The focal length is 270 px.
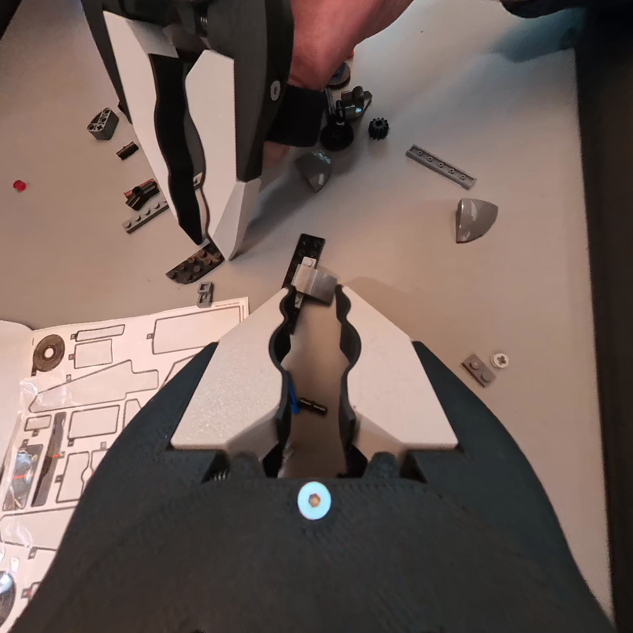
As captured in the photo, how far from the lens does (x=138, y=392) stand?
0.161 metres

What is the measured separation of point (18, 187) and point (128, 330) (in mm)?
163

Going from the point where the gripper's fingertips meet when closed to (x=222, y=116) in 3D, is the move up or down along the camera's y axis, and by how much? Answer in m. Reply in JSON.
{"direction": "up", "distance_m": 0.063}

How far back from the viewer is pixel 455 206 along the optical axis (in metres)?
0.167

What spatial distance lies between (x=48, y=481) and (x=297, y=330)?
164 millimetres

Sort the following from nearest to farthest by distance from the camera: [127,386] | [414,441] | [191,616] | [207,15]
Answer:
[191,616]
[414,441]
[207,15]
[127,386]

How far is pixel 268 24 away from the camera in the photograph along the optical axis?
0.080 metres

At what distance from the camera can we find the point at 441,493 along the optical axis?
5.4 cm

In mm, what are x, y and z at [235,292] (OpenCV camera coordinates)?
(-53, -15, 172)

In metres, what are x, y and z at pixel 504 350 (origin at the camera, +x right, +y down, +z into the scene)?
(0.103, 0.019, 0.145)

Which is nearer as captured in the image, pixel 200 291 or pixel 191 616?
pixel 191 616

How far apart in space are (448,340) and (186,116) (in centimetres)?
18.0

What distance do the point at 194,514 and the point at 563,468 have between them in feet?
0.555

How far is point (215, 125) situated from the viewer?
0.108 meters

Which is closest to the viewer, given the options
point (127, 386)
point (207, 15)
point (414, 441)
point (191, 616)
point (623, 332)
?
point (191, 616)

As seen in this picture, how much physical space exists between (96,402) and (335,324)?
153 millimetres

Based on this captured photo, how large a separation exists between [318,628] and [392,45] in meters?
0.305

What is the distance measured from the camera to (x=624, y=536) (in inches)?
4.60

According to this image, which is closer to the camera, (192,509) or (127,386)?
(192,509)

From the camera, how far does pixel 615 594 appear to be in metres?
0.116

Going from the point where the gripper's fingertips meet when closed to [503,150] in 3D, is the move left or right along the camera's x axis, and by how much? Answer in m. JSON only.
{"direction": "right", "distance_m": 0.121}

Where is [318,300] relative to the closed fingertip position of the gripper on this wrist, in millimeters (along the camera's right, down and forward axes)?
(1, 6, 7)

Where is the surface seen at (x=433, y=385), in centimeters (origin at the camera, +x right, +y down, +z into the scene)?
(3.4, 2.0, 7.7)

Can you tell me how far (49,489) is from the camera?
14.9 centimetres

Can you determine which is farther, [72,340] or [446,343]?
[72,340]

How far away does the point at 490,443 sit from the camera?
62mm

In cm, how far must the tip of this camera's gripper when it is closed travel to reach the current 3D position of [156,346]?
10.8
